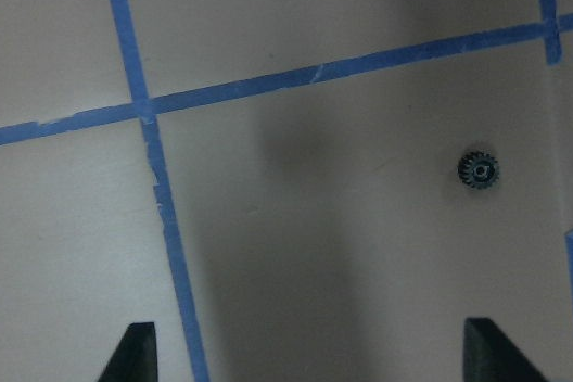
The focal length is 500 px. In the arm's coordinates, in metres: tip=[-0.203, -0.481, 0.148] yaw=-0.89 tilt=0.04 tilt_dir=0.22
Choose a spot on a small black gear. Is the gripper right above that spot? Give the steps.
Small black gear: pixel (478, 167)
Where the gripper would land: (285, 227)
Gap right in the picture ≈ 0.114 m
Gap up in the picture ≈ 0.035 m
Picture right, in the arm's axes = (cos(yaw), sin(yaw)) = (cos(-0.89), sin(-0.89)) = (0.629, -0.777)
Picture up, in the arm's axes = (-sin(yaw), cos(yaw)) = (0.777, 0.629)
Move = gap right × picture right + gap up × picture up = 0.114 × (0.629, -0.777) + 0.035 × (0.777, 0.629) = (0.099, -0.067) m
Target = tip + move = (-0.203, -0.481) + (0.099, -0.067) = (-0.104, -0.548) m
Length of the move = √(0.099² + (-0.067)²) = 0.120 m
Lined up (within 0.02 m)? 0.120 ≥ 0.02, so no
